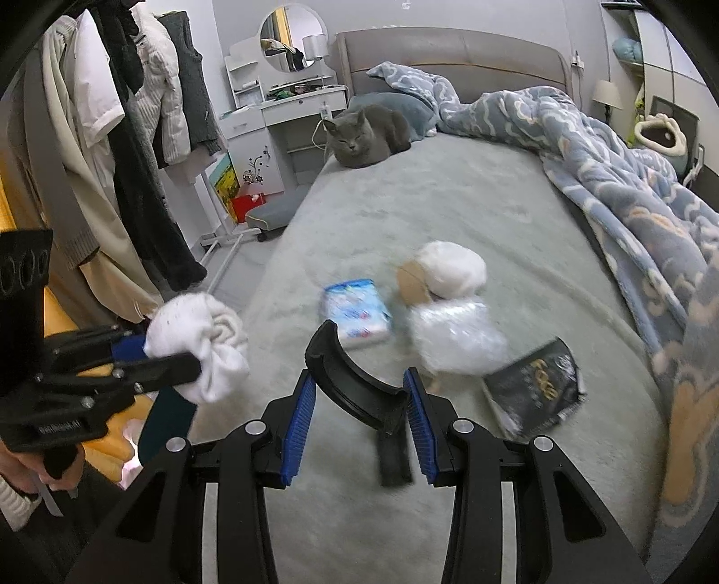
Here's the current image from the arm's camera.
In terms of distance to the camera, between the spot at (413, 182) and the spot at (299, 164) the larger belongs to the spot at (299, 164).
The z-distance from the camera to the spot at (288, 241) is 41cm.
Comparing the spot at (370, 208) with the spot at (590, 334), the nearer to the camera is the spot at (590, 334).
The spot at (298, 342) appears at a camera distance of 25cm.
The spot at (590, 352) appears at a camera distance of 18cm.
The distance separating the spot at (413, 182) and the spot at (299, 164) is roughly 154cm.
